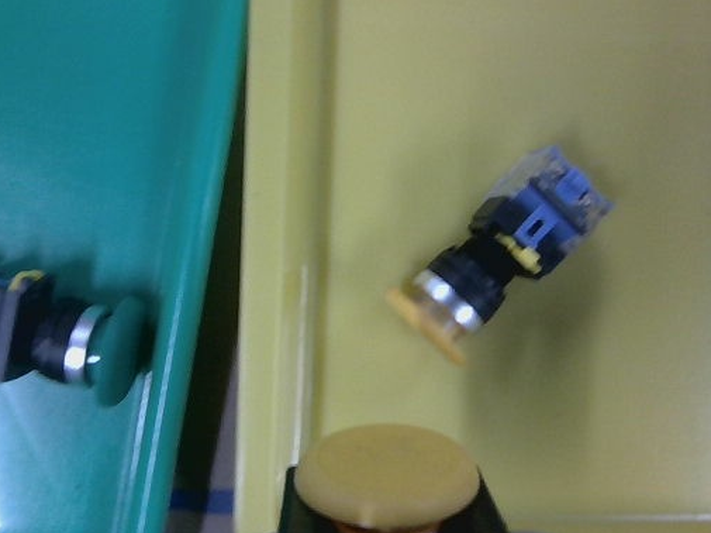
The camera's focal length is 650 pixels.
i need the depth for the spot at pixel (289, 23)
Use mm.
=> Looks like 218 millimeters.
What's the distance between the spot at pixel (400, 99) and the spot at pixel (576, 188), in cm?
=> Around 7.4 centimeters.
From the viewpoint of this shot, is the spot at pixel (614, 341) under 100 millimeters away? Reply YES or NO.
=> NO
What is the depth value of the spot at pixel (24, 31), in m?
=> Roughly 0.240 meters from the viewpoint.
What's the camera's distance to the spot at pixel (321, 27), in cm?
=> Roughly 24.4 centimeters from the viewpoint.
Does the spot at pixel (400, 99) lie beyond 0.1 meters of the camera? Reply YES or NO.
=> YES
